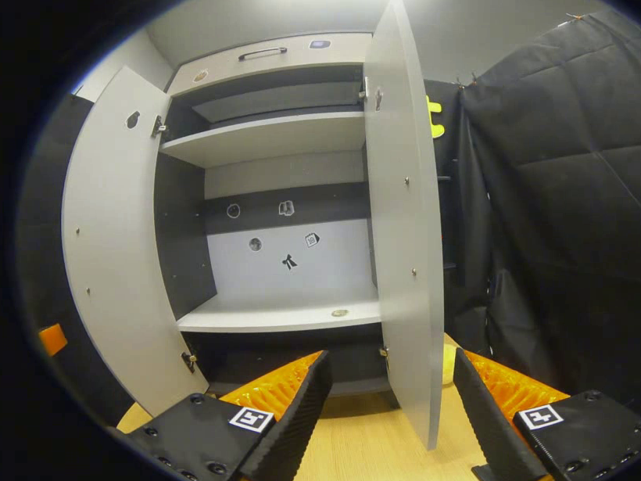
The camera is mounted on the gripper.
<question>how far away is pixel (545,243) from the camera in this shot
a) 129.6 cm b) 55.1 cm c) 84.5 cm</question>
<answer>b</answer>
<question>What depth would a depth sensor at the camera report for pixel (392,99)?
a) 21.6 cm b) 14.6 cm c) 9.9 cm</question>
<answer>a</answer>
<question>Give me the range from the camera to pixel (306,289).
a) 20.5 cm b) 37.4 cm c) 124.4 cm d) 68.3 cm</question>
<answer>d</answer>
